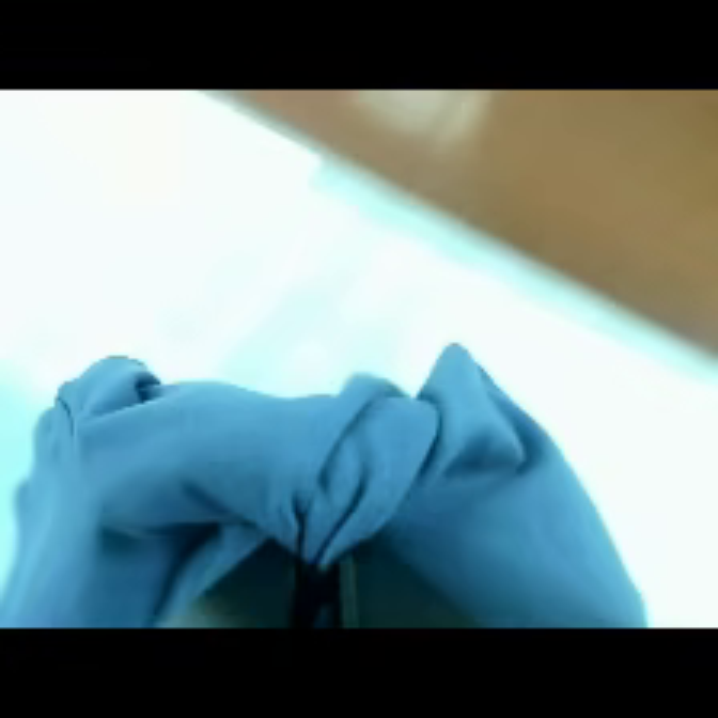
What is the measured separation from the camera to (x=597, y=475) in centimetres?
56.4

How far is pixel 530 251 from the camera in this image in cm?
62.0

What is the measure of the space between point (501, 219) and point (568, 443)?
0.201 m

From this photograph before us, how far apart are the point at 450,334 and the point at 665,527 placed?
21.7 centimetres

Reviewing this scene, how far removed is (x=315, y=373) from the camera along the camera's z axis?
23.17 inches

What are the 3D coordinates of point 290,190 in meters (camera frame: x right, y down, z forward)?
(-0.019, -0.182, 0.642)

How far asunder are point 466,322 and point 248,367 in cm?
18.3

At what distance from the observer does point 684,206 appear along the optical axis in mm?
617

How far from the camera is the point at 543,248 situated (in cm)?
61.9

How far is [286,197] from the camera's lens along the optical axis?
25.26 inches

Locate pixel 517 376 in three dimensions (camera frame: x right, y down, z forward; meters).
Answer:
(0.165, -0.018, 0.590)

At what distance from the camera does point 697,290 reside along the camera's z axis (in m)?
0.598

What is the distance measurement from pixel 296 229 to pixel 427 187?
12.0cm

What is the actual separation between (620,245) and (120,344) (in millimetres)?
421

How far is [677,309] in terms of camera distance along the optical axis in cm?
59.5

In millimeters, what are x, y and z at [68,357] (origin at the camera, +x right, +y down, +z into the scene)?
(-196, -34, 594)

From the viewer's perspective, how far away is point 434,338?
60.0cm

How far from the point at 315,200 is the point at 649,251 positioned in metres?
0.282
